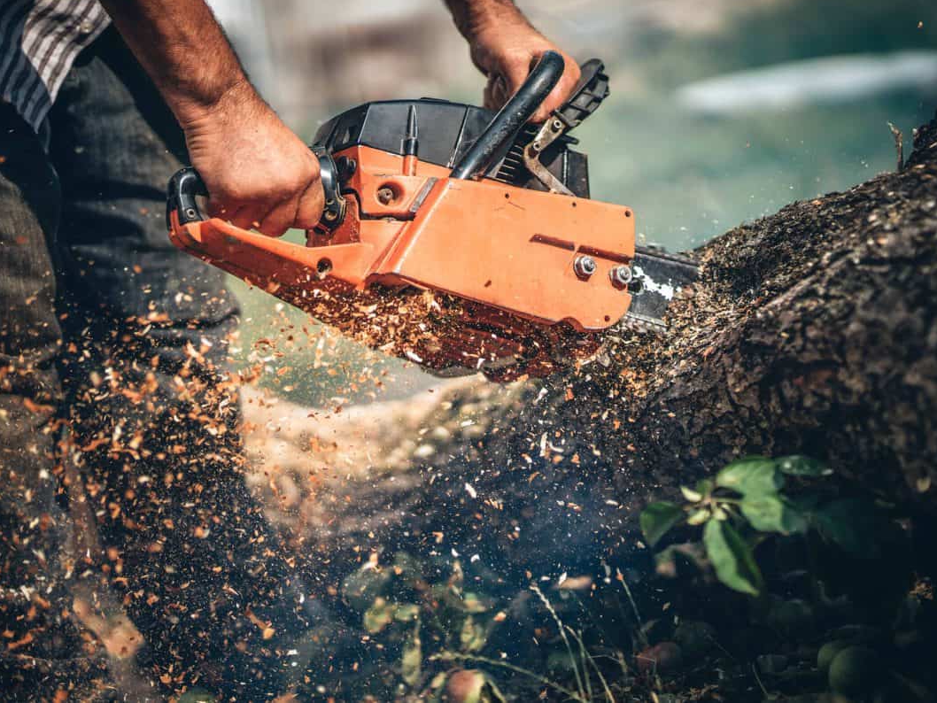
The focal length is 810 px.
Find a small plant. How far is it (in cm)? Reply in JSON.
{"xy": [763, 515], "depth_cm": 60.7}
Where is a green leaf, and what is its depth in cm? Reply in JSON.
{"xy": [731, 558], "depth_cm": 59.7}
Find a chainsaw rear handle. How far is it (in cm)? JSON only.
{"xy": [197, 188], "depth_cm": 80.8}
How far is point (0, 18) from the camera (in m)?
0.89
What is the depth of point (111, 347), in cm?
112.6
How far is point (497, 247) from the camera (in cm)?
82.8
